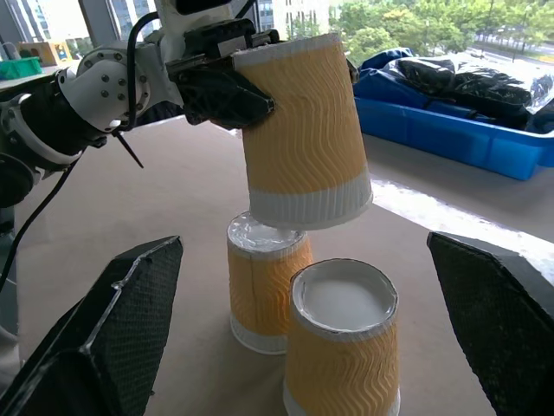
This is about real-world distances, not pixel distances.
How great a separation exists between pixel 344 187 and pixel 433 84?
1.316 ft

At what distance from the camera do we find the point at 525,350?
0.207ft

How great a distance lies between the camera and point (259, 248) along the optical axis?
0.210 meters

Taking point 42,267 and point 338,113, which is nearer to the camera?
point 338,113

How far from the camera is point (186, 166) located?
1.750ft

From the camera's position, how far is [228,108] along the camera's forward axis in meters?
0.175

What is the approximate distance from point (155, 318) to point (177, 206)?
1.217 ft

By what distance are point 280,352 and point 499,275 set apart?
0.197 m

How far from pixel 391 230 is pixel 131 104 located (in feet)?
0.891

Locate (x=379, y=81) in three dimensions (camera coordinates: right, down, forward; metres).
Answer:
(0.171, -0.200, 0.534)

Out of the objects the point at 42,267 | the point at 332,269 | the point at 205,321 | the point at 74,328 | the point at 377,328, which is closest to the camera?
the point at 74,328

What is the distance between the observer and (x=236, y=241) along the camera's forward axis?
0.719ft

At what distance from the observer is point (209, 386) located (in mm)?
226

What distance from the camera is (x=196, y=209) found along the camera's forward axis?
0.426 metres

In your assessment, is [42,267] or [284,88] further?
[42,267]

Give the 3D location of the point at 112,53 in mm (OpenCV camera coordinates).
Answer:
(-124, -121, 264)

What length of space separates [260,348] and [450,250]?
0.618 feet

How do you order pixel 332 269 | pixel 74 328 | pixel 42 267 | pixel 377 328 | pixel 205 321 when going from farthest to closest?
pixel 42 267 > pixel 205 321 > pixel 332 269 > pixel 377 328 > pixel 74 328

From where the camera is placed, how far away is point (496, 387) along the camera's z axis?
0.230 ft

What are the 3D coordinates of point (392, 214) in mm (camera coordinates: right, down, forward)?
(134, 7, 377)

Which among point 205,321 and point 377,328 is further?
point 205,321

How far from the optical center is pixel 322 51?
168 millimetres
